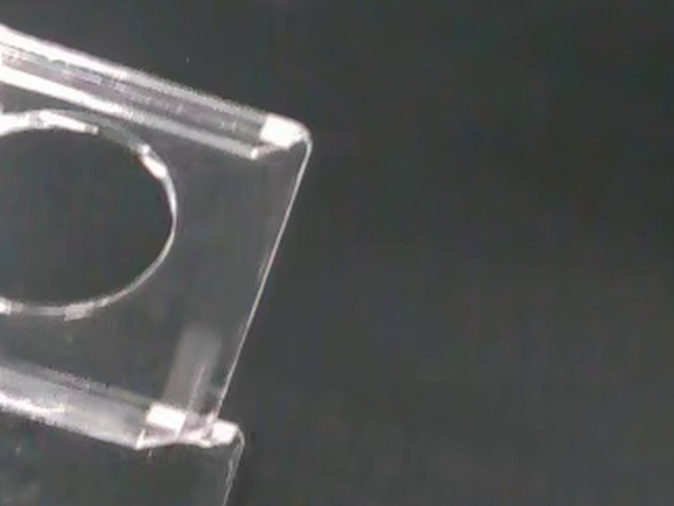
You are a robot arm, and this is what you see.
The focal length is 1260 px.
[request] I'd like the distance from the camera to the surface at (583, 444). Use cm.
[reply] 44.6 centimeters, roughly.
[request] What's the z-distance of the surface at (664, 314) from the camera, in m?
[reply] I'd estimate 0.482 meters.
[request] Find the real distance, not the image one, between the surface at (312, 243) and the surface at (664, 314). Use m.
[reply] Somewhere around 0.139 meters.
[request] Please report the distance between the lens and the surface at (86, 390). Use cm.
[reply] Maybe 23.6 centimeters.
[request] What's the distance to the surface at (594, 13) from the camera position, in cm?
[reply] Depth: 56.7 centimeters.
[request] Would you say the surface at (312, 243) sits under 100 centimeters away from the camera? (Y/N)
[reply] Y
